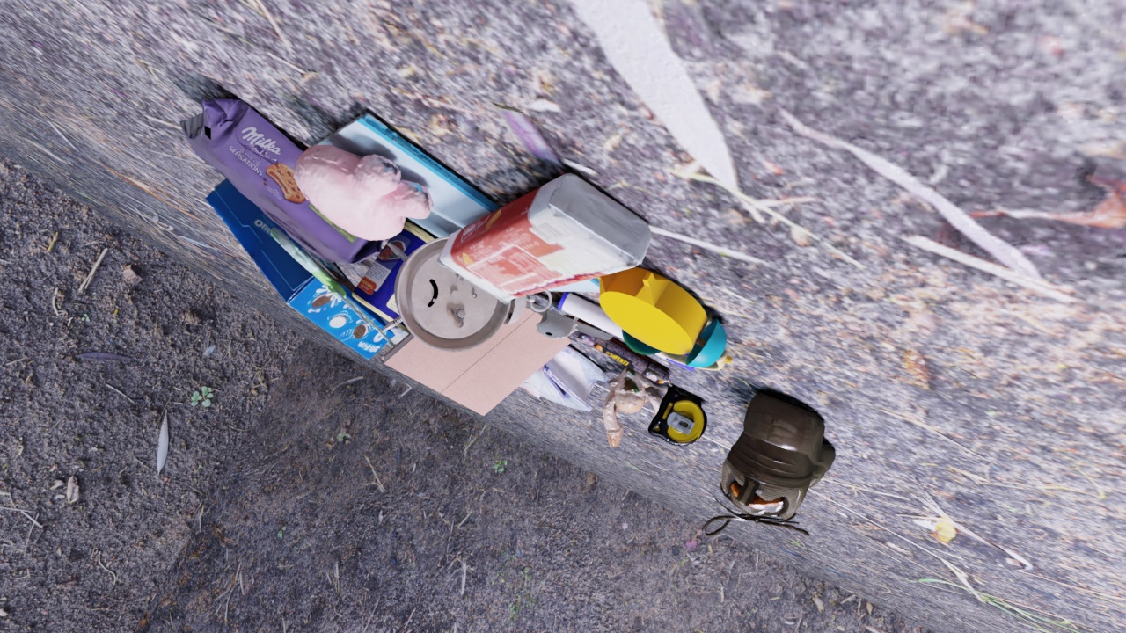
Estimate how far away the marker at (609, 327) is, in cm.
77.1
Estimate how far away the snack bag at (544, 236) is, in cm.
61.2
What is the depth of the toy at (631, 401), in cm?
97.5
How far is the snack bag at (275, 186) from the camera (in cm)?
77.1
